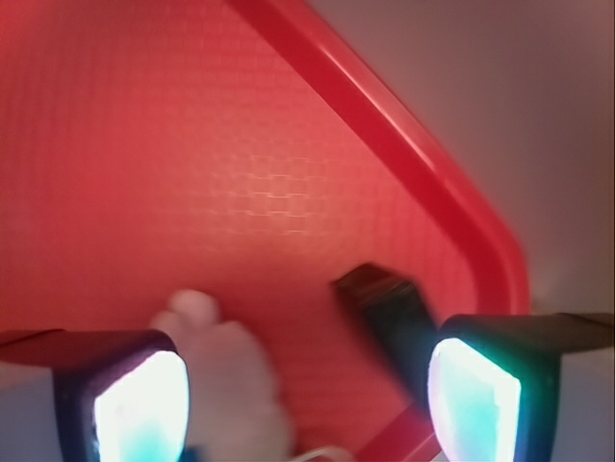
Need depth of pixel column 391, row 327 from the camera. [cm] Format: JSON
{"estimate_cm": 11}

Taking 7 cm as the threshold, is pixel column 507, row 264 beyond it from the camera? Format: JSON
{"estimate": true}

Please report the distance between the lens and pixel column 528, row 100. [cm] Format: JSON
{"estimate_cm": 17}

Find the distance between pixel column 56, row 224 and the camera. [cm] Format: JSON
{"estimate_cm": 14}

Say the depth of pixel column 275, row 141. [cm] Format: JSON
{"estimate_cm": 15}

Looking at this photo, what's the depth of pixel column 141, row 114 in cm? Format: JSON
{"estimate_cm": 15}

